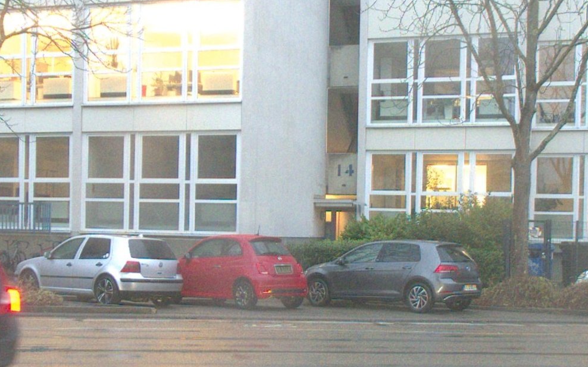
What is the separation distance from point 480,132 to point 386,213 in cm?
417

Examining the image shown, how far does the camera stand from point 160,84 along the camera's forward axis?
1147 inches

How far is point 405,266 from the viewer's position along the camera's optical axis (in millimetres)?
20056

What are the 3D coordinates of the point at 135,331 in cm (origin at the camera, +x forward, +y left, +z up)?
(1481, 248, -219)

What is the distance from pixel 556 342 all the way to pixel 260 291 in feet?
22.7

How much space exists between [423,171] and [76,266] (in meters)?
16.5

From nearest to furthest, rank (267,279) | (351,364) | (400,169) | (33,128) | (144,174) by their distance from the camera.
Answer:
1. (351,364)
2. (267,279)
3. (33,128)
4. (144,174)
5. (400,169)

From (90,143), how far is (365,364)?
64.1 ft

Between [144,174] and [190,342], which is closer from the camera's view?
[190,342]

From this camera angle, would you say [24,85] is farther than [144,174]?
No

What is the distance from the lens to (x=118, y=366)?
10.8m

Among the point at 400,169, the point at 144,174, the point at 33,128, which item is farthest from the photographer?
the point at 400,169

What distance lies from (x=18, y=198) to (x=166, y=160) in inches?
223

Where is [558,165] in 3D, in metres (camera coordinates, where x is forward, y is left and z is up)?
(38.34, -10.44, 0.69)

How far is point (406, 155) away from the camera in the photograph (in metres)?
33.5

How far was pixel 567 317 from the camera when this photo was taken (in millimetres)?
19052

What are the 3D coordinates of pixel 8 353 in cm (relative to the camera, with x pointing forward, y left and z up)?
(822, 249, -140)

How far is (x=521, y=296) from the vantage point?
850 inches

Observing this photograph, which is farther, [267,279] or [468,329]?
[267,279]

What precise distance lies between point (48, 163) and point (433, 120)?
14.6 metres

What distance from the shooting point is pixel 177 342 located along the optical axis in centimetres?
1328

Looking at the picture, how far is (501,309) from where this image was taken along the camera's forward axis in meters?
21.1

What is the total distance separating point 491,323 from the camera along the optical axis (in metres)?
18.1
